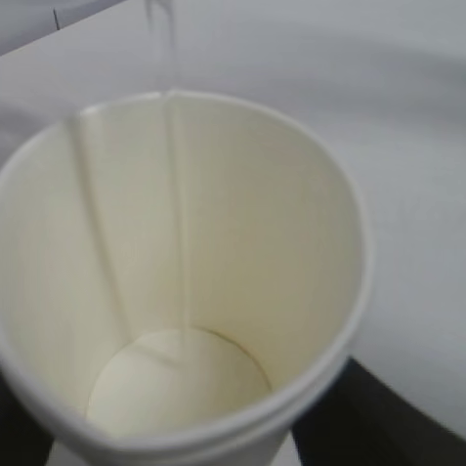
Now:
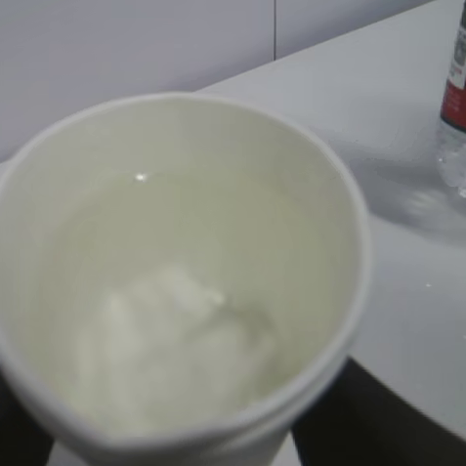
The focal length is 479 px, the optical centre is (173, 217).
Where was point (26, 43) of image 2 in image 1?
out of view
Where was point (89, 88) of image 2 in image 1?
out of view
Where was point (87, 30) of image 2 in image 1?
out of view
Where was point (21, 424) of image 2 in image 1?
on the gripper
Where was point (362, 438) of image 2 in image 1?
on the gripper
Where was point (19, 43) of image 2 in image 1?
out of view
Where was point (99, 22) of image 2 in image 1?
out of view
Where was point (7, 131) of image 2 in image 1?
out of view
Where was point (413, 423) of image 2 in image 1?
on the gripper
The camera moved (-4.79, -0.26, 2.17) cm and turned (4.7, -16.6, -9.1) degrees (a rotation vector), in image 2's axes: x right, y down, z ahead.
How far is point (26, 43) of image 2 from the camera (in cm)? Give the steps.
Match in image 1: out of view, so can't triangulate
Depth by eye ≈ 36.8 cm
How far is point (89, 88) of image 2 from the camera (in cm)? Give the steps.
Match in image 1: out of view, so can't triangulate
Depth by eye ≈ 41.6 cm
